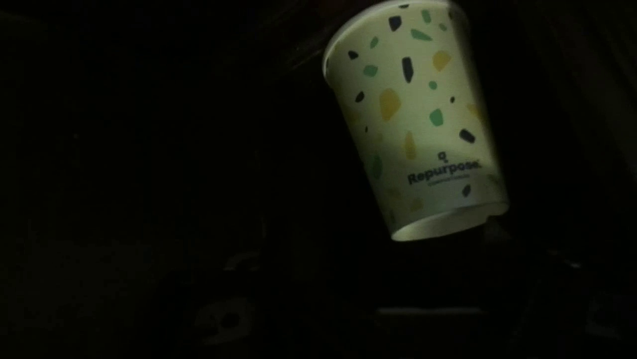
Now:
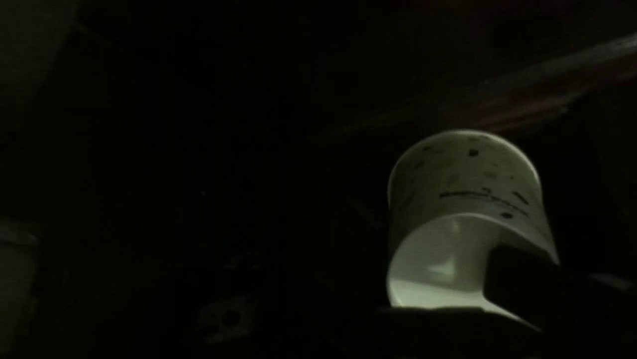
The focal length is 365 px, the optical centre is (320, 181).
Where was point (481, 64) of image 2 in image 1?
out of view
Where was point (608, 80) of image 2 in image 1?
out of view
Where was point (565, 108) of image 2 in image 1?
out of view
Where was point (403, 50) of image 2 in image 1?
out of view
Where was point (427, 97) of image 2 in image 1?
out of view
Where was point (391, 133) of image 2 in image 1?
[302, 33]
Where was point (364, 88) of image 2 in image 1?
out of view
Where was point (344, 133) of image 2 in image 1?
[251, 45]
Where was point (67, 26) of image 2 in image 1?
out of view
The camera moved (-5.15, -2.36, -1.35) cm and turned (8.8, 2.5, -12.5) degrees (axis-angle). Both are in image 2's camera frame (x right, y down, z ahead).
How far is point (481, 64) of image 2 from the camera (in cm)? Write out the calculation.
In image 1: out of view, so can't triangulate
Depth ≈ 18.9 cm
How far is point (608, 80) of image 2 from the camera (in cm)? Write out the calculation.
In image 1: out of view, so can't triangulate
Depth ≈ 19.3 cm
